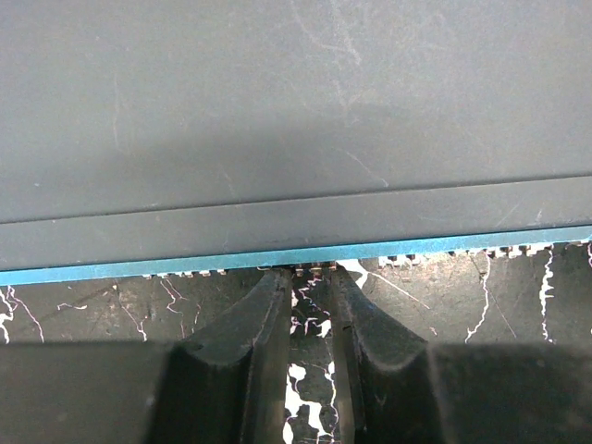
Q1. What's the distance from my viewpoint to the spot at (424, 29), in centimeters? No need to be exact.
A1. 11 centimeters.

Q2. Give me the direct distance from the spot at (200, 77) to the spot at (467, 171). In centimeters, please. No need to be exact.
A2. 8 centimeters.

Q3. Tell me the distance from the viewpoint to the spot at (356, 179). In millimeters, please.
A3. 120 millimeters.

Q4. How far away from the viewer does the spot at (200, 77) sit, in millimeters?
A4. 117 millimeters.

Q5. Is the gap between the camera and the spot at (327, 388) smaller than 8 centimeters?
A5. Nope.

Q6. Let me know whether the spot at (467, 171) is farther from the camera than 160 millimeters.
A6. Nope.

